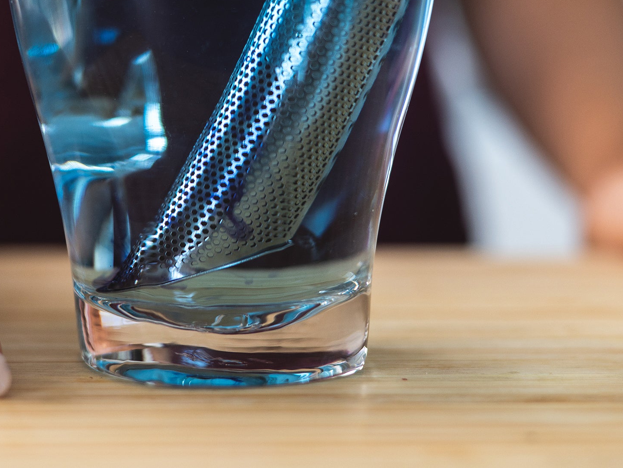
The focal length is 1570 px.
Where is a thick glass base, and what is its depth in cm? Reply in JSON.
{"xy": [226, 352], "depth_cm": 27.3}
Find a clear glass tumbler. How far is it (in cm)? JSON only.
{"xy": [222, 55], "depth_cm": 26.6}
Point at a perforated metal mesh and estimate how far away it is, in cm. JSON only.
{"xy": [284, 100], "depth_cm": 26.6}
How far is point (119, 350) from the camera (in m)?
0.280
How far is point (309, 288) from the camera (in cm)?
27.4
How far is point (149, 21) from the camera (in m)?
0.265
